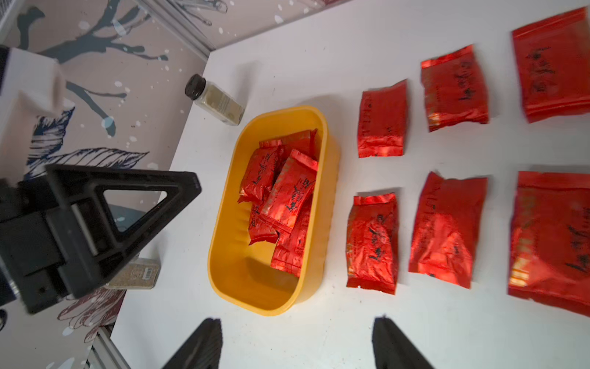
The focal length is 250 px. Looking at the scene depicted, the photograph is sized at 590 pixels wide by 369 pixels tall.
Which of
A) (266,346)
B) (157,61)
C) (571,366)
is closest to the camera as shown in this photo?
(571,366)

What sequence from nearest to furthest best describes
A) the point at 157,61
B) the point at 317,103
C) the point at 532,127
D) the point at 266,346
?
the point at 532,127
the point at 266,346
the point at 317,103
the point at 157,61

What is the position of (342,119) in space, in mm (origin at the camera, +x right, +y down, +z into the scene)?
(70, -89, 368)

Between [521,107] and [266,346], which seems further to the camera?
[266,346]

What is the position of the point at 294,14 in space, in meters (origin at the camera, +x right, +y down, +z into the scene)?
(-0.001, -0.342, 0.541)

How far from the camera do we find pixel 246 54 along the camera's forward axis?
0.569 m

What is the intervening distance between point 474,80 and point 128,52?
26.99 inches

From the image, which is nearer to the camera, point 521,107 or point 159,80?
point 521,107

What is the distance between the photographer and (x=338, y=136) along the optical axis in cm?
36.3

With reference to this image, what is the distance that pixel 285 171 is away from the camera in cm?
34.7

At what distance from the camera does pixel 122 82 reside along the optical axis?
0.578 metres

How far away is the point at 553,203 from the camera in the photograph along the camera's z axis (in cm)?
20.5

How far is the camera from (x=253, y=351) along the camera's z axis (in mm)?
338

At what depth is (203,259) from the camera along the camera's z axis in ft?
1.474

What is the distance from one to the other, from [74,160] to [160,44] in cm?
32.7

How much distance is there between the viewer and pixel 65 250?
127mm

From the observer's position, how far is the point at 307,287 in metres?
0.272

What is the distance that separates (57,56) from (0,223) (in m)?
0.561

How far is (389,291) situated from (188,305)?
35.4cm

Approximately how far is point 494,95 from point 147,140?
2.271 ft

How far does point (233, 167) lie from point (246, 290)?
166mm

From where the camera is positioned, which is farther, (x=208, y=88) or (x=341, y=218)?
(x=208, y=88)

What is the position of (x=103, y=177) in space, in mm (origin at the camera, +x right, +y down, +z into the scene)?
(-117, -4, 150)
